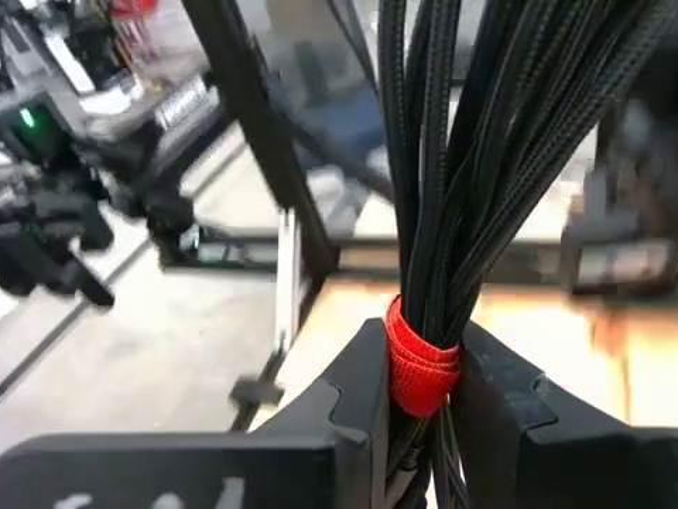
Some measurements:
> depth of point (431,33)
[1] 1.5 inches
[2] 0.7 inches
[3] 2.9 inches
3
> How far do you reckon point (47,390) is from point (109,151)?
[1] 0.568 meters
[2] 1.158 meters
2
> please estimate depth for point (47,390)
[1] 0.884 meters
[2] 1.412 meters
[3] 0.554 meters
2
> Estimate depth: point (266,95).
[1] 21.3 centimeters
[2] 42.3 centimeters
2
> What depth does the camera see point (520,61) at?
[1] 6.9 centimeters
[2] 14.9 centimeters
1
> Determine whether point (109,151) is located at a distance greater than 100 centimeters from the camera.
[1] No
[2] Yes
1
